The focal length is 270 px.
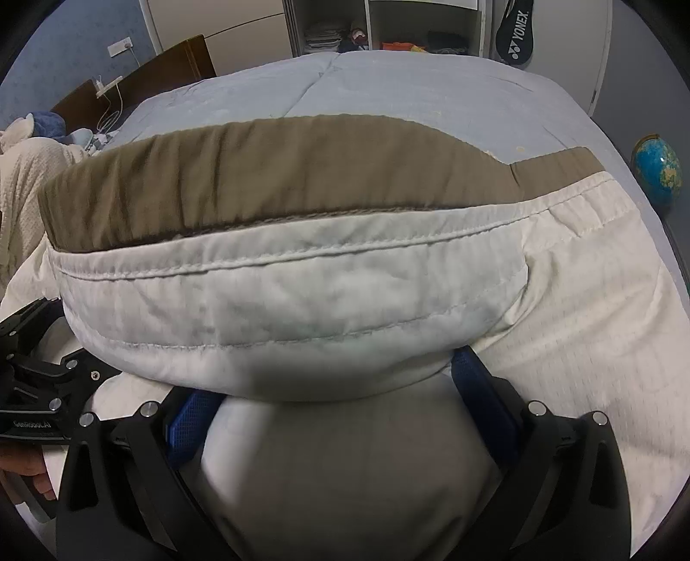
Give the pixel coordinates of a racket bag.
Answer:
(515, 34)

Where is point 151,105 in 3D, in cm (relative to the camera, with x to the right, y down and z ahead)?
(-73.9, -68.1, 64.6)

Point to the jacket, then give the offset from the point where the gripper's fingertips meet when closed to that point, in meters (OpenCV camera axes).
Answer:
[280,294], offset (-0.021, -0.033, -0.045)

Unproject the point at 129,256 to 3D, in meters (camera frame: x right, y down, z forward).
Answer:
(-0.083, -0.010, 0.078)

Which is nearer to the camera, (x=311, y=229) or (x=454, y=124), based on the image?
(x=311, y=229)

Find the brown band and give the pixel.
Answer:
(258,172)

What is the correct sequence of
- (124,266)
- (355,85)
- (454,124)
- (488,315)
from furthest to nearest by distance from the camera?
(355,85), (454,124), (488,315), (124,266)

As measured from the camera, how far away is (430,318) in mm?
94

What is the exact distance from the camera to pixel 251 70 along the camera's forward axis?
56.6 centimetres

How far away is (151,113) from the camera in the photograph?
584 mm

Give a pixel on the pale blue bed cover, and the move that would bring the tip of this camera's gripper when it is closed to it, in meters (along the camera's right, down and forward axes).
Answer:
(388,86), offset (0.075, -0.365, 0.227)

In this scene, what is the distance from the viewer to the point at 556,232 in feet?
0.42

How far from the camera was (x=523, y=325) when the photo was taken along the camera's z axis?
0.11 m

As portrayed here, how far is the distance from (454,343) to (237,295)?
0.08 m

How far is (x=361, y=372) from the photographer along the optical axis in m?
0.09

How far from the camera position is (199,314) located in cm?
8.3

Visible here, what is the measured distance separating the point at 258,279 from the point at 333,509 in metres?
0.09

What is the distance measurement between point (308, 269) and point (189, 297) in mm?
44

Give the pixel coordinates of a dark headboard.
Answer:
(181, 64)

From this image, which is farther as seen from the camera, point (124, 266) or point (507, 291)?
point (507, 291)

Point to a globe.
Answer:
(657, 171)

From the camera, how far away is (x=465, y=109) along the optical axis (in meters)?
0.29

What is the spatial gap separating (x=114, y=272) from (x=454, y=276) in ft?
0.45
